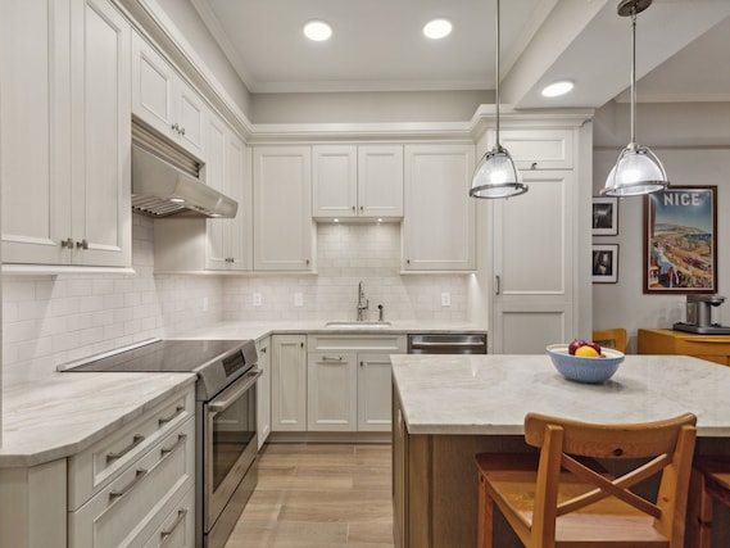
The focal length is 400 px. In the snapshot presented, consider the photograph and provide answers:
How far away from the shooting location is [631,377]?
177cm

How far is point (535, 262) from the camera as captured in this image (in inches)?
120

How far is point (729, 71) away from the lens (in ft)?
10.8

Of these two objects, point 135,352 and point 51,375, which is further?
point 135,352

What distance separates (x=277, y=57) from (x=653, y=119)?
11.0 ft

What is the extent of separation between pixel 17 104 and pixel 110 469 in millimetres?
1104

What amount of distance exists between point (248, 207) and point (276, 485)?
2148 mm

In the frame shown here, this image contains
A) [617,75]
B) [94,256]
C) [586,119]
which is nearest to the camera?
[94,256]

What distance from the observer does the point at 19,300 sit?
61.2 inches

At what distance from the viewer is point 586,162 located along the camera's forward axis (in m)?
3.04

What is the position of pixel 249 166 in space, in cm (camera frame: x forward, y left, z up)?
(344, 99, 92)

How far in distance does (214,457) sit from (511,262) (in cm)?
235

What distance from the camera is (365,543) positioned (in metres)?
2.04

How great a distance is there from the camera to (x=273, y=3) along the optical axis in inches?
101

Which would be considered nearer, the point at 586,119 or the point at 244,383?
the point at 244,383

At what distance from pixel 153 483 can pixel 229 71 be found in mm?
2898

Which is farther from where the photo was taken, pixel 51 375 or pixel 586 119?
pixel 586 119

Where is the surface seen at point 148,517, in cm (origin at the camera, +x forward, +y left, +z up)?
(138, 75, -84)

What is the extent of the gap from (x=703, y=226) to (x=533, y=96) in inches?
95.3

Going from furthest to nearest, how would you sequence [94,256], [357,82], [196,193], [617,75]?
[357,82] → [617,75] → [196,193] → [94,256]

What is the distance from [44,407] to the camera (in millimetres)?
1285

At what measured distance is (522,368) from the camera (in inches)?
74.8

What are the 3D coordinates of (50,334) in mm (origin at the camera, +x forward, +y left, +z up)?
(1704, 1347, -259)
